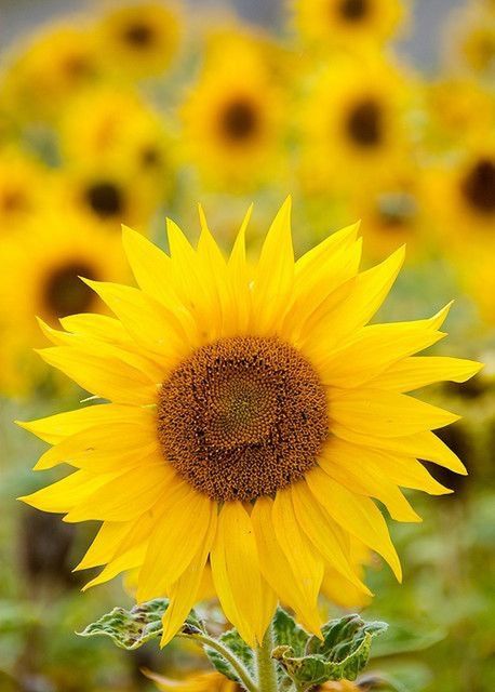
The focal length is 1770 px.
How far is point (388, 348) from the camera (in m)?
0.792
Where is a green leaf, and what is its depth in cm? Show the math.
Position in the image: (137, 624)
Opposite edges: (77, 633), (197, 619)
Apparent span = √((197 - 77)² + (633 - 619)²) = 121 px
Actual span ≈ 5.4 cm
Distance = focal length × actual span / apparent span = 1770 × 5.4 / 121 = 79.0 cm
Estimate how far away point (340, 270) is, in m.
0.808
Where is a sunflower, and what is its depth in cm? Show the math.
Position in the image: (245, 421)
Opposite edges: (80, 563), (401, 262)
Apparent span = √((401 - 80)² + (563 - 262)²) = 440 px
Actual span ≈ 20.2 cm
Distance = focal length × actual span / apparent span = 1770 × 20.2 / 440 = 81.3 cm
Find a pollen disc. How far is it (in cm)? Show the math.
Position in the image: (242, 418)
Opposite edges: (162, 449), (322, 386)
Apparent span = √((322 - 162)² + (449 - 386)²) = 172 px
Actual span ≈ 7.9 cm
Distance = focal length × actual span / apparent span = 1770 × 7.9 / 172 = 81.3 cm
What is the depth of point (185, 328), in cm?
81.4
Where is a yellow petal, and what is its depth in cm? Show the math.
Position in the image: (241, 575)
Opposite edges: (226, 503), (255, 646)
Apparent span = √((255 - 226)² + (646 - 503)²) = 146 px
Actual span ≈ 6.5 cm
Distance = focal length × actual span / apparent span = 1770 × 6.5 / 146 = 78.8 cm
